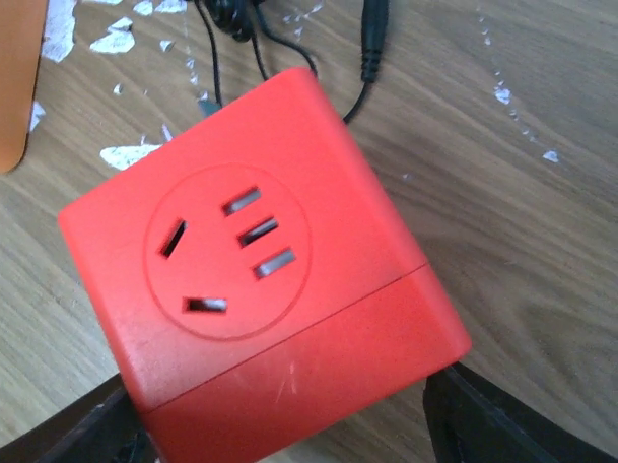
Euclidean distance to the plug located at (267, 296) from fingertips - 39 mm
